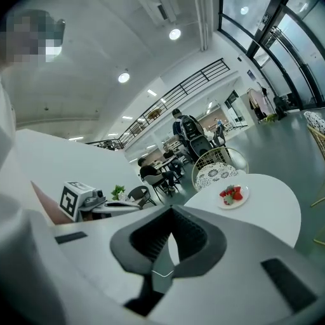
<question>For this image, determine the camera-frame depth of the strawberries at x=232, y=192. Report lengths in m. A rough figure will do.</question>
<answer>around 0.23 meters</answer>
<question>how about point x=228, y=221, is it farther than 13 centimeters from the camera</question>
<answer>no</answer>
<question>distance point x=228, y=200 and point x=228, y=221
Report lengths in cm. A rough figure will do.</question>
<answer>around 23 centimeters</answer>
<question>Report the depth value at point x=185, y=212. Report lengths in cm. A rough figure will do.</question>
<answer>around 8 centimeters</answer>
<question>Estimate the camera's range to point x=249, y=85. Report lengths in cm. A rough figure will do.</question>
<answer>around 218 centimeters</answer>
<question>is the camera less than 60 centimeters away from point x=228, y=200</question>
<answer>yes</answer>
